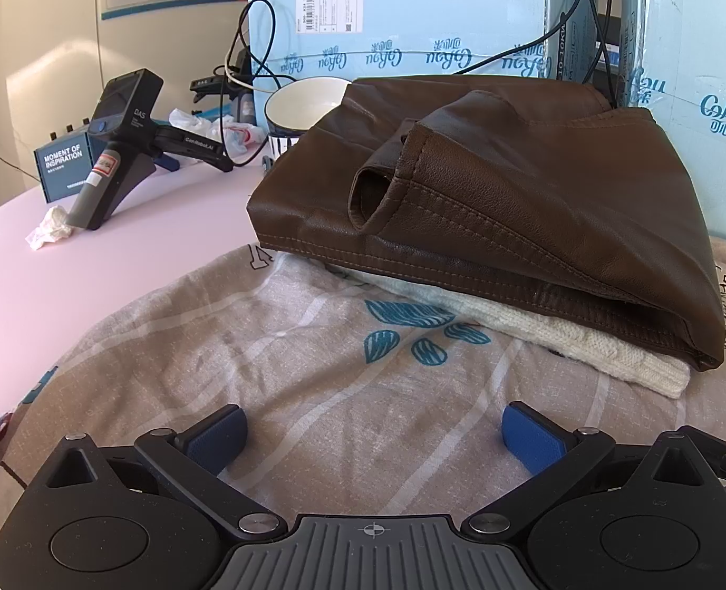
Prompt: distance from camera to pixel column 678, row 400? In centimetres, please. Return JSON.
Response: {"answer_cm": 14}

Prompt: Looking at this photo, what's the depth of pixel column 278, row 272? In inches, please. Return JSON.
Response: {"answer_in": 8}

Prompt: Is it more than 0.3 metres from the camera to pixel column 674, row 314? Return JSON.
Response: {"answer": false}

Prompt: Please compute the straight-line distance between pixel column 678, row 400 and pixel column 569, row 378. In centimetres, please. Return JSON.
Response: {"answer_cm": 6}

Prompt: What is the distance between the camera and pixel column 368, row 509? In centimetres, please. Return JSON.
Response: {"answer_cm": 11}

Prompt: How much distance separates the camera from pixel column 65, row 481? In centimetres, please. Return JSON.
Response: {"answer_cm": 7}

